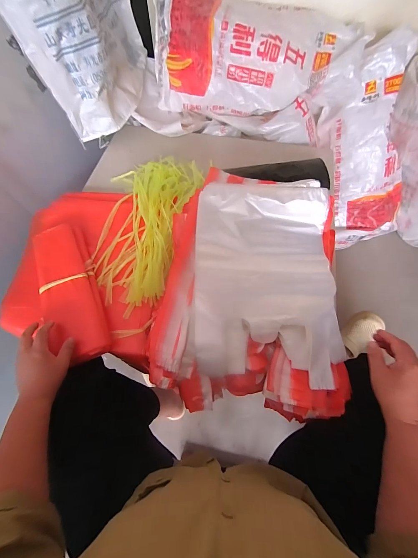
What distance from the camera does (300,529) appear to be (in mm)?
271

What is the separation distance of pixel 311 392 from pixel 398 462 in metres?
0.142

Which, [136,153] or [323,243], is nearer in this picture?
[323,243]

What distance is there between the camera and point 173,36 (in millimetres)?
782

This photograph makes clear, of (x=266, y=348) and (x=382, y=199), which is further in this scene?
(x=382, y=199)

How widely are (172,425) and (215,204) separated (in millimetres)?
765

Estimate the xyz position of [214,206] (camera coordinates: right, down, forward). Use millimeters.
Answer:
(13, -162, 537)

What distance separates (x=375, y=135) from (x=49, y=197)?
3.841 ft

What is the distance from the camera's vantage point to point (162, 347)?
0.471m

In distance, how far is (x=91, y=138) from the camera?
844mm

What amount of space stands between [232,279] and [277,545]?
37.0cm

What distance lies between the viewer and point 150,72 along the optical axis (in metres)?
0.939

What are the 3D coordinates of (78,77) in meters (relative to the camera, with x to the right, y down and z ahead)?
(-0.381, -0.586, 0.697)

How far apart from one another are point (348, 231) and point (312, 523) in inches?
40.25

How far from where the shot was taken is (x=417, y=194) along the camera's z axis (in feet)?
3.300

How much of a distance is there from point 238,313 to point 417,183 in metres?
1.048

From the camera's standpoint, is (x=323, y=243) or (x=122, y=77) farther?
(x=122, y=77)

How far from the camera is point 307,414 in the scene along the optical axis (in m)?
0.465

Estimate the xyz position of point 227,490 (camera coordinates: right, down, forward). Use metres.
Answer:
(0.027, 0.300, 0.341)

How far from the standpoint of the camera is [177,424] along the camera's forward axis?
853 mm

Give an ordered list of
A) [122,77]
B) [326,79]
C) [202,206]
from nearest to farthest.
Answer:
[202,206] → [326,79] → [122,77]

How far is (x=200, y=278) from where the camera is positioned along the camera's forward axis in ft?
1.595

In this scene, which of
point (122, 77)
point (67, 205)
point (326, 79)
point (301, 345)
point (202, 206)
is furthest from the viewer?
point (122, 77)
